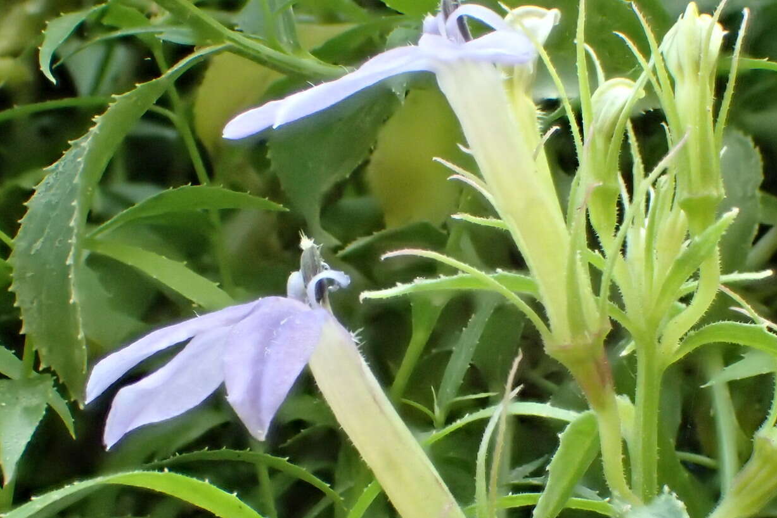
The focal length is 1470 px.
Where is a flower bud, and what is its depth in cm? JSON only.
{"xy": [696, 112], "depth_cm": 9.6}
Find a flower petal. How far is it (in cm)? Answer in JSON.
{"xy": [328, 92], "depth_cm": 8.8}
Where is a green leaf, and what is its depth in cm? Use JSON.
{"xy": [131, 478], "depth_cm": 9.4}
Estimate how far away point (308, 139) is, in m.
0.14
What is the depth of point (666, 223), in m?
0.10
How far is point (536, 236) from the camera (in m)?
0.10
